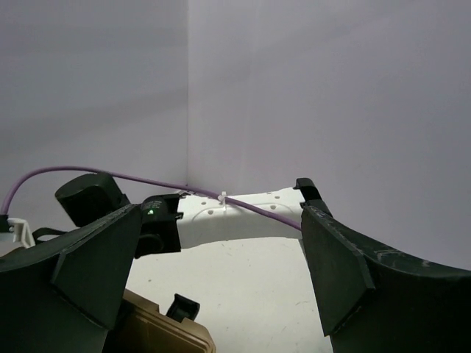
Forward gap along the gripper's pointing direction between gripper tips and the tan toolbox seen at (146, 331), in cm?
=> 2.2 cm
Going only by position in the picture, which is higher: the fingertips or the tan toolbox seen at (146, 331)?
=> the fingertips
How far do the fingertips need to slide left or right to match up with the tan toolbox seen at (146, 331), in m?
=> left: 0.132 m
